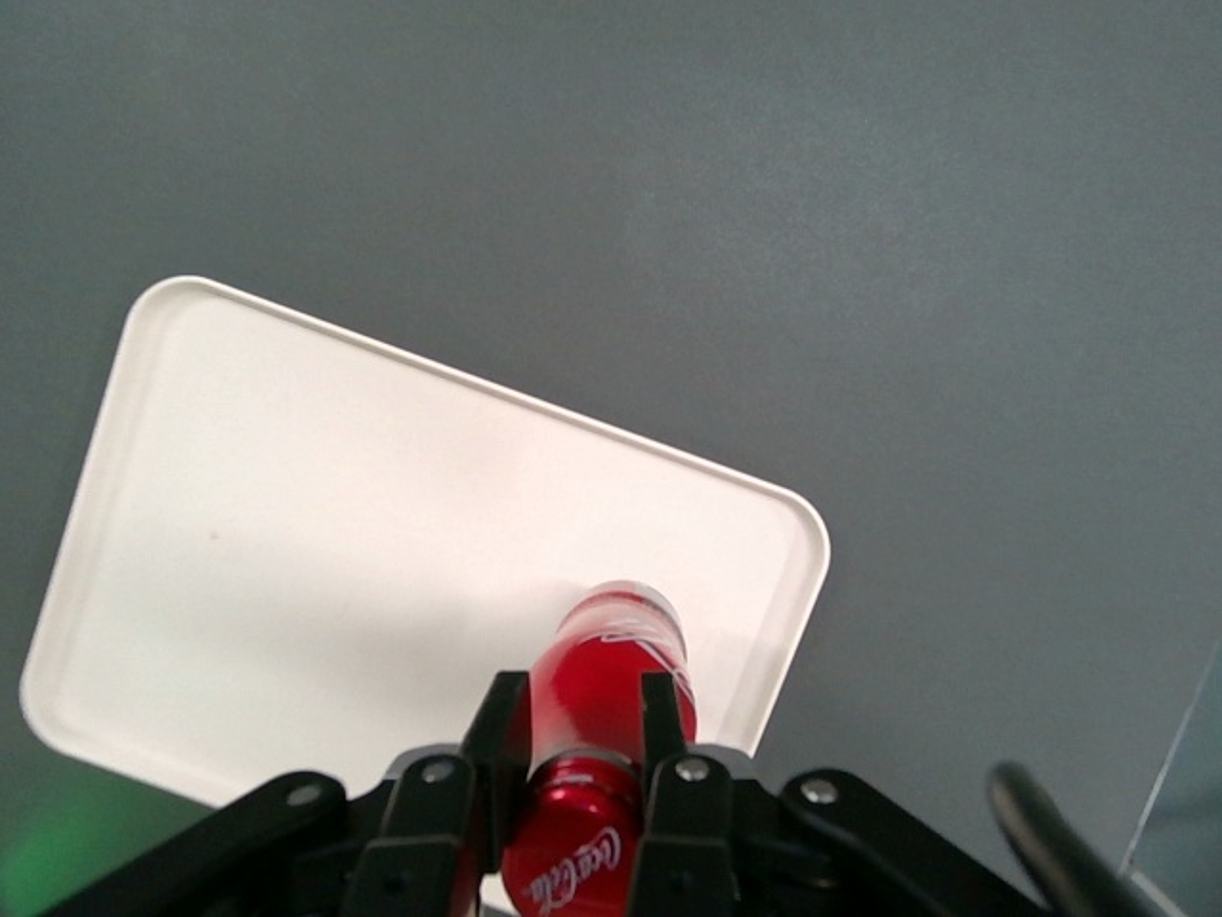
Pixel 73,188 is 0.0 cm above the table.
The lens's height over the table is 37.5 cm.
